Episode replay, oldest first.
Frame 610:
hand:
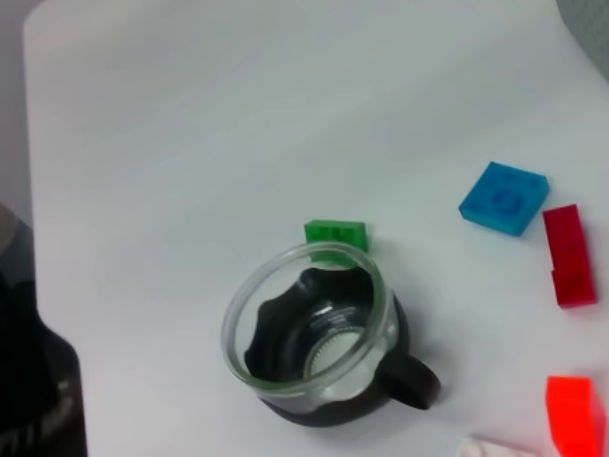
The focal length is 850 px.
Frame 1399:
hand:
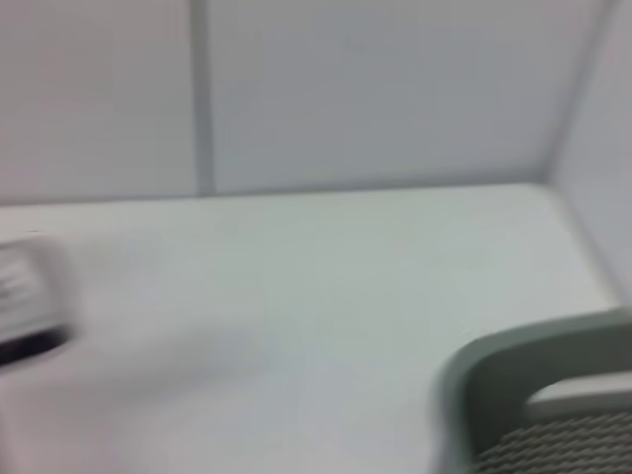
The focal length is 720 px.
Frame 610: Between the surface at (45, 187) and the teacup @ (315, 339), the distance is 11.0 in.
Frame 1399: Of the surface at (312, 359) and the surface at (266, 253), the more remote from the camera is the surface at (266, 253).
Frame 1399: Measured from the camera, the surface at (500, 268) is 24.9 in away.
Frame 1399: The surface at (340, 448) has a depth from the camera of 19.6 in.
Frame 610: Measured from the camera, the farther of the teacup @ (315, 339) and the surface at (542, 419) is the teacup @ (315, 339).
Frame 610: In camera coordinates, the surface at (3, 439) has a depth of 60.0 in.
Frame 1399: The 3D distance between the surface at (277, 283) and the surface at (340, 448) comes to 6.5 in.
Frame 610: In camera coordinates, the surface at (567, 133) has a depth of 16.5 in.
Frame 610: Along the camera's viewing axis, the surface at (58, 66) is 27.4 in out.
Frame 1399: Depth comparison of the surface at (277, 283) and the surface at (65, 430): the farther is the surface at (277, 283).
